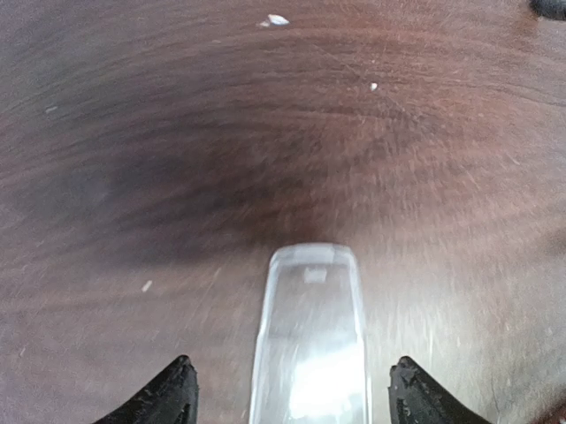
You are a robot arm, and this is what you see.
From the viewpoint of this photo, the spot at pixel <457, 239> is 137 mm away.
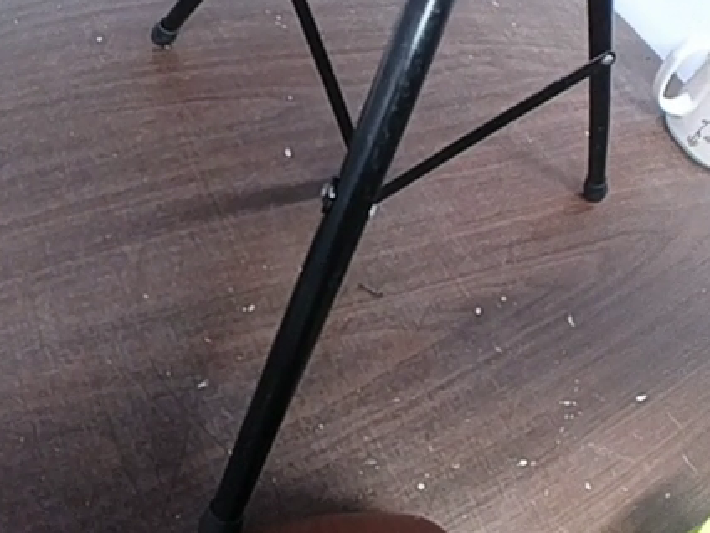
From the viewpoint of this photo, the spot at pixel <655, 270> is 388 mm away.
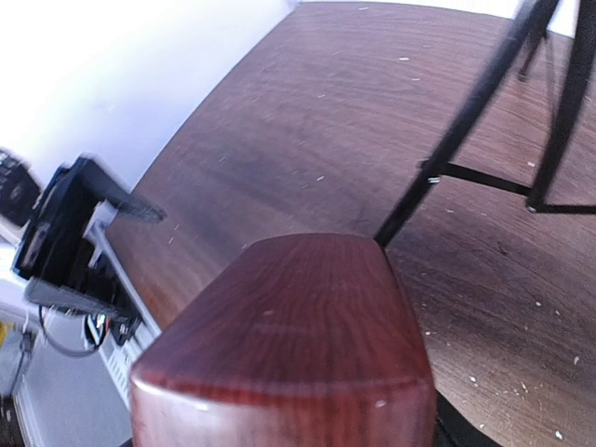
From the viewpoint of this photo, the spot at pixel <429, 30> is 430 mm away.
